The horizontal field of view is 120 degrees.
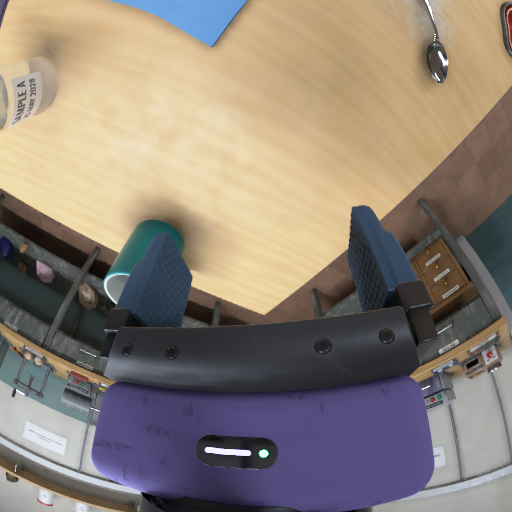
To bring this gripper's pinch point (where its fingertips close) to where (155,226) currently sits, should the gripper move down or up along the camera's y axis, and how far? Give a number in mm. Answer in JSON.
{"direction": "up", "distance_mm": 30}

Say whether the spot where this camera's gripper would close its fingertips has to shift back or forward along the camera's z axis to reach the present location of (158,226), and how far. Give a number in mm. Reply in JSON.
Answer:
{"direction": "forward", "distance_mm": 145}

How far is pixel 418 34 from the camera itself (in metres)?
0.12

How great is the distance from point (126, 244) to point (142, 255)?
0.119 feet

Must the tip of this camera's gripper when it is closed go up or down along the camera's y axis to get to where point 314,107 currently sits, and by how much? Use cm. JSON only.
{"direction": "up", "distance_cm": 13.2}

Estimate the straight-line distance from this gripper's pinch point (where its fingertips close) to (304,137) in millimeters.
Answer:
145

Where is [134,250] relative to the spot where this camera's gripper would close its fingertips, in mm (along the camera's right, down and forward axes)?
(-134, 0, 109)

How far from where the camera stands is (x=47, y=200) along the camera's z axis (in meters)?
0.26

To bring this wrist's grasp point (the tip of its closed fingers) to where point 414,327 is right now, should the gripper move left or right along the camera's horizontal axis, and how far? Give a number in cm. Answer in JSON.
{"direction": "right", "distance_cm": 4.6}

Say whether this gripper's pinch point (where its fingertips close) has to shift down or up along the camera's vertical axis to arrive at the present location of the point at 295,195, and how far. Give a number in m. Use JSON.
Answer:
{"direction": "up", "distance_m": 0.061}

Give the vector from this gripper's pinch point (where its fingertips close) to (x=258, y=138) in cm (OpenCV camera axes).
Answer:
(-0.1, -10.8, 8.7)

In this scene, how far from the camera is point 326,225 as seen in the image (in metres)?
0.29

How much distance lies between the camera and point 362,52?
0.490ft

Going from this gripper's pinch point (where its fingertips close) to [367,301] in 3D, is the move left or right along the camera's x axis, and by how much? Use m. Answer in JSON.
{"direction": "right", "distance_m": 0.046}

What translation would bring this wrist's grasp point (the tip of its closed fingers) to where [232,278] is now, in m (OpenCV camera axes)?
(-0.038, 0.039, 0.230)

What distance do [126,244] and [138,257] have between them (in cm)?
3.7

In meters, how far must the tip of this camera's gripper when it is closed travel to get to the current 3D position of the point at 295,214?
0.16

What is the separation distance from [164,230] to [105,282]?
93 mm

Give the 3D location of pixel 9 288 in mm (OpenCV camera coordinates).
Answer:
(-2102, 277, 1302)

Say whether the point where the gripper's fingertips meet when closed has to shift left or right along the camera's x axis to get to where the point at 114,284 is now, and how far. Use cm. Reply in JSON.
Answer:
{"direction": "left", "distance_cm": 17.2}
